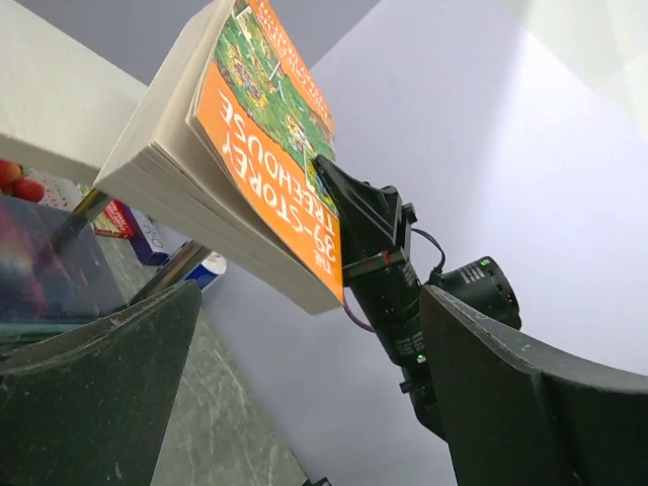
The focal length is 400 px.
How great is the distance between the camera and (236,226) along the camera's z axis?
0.172 meters

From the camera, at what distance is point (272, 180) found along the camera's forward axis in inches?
7.40

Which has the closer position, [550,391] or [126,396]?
[550,391]

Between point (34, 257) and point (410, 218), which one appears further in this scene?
point (34, 257)

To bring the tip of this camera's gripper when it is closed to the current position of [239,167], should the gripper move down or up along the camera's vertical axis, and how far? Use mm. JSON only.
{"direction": "up", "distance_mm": 49}

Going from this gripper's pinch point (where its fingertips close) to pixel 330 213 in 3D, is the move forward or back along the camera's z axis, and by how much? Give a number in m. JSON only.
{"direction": "forward", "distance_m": 0.101}

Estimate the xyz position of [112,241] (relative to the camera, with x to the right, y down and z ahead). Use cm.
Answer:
(-42.0, -0.8, 78.9)

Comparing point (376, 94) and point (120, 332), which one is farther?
point (376, 94)

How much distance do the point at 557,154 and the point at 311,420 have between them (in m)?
0.710

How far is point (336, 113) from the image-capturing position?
0.860 meters

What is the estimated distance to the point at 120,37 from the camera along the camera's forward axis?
60.5 centimetres

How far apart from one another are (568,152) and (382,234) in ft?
2.092

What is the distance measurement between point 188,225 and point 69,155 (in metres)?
0.113

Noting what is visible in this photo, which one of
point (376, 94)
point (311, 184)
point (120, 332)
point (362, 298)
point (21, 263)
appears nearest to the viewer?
point (120, 332)

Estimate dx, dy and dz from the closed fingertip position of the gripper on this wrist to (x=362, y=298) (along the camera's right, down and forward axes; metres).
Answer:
(0.039, 0.025, 0.176)

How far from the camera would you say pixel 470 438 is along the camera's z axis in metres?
0.099

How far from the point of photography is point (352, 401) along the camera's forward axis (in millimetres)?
795

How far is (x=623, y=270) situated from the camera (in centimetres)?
69.0

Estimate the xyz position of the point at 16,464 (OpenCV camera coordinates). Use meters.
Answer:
(-0.052, 0.037, 0.066)

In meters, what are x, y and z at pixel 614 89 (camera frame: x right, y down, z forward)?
(0.542, -0.290, 0.729)

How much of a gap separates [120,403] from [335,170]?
7.95 inches

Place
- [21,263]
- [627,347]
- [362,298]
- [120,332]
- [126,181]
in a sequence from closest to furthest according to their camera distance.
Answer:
[120,332], [126,181], [362,298], [21,263], [627,347]

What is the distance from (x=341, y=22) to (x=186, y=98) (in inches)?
31.16

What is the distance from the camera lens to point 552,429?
0.208 ft

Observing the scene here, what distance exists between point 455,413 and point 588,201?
0.760 meters

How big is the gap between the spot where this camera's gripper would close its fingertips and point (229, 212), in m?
0.049

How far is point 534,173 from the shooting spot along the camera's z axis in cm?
74.1
